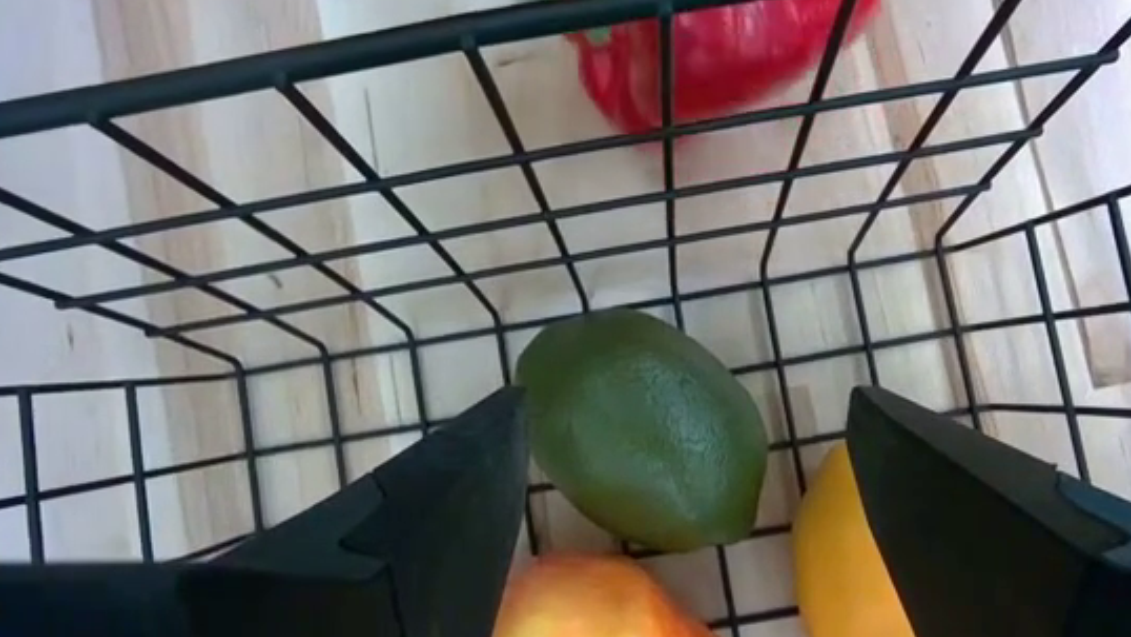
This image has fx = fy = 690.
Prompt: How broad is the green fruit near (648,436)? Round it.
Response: roughly 5 cm

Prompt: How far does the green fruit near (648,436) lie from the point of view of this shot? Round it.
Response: roughly 16 cm

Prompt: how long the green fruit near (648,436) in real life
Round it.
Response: roughly 7 cm

